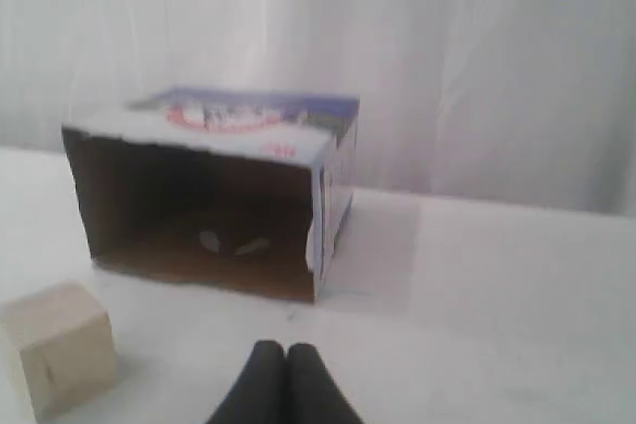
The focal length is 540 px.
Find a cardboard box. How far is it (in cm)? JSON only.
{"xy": [222, 188], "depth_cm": 71.2}
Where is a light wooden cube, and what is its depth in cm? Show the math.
Pixel: (59, 355)
Opposite edges: (39, 292), (78, 404)
Size in pixels = √((78 − 39)² + (404 − 292)²) = 119 px
True size ≈ 8.6 cm
Depth = focal length × true size ÷ size in pixels = 540 × 8.6 ÷ 119 = 39.0 cm
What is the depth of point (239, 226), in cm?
62.8
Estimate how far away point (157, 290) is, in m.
0.52
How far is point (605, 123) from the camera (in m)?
0.69
